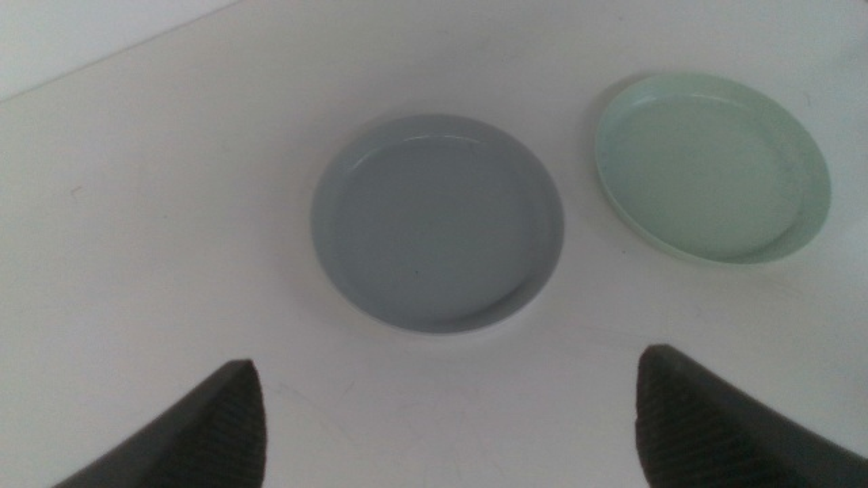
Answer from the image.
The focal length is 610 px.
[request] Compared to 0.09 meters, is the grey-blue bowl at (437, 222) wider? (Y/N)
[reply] Y
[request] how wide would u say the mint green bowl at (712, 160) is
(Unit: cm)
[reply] 19.4 centimeters
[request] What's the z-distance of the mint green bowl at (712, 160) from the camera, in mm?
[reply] 532 millimeters
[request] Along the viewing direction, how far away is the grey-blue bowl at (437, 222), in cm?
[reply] 49.1 centimeters
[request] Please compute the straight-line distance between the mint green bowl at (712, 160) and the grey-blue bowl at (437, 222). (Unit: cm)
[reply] 24.7 centimeters
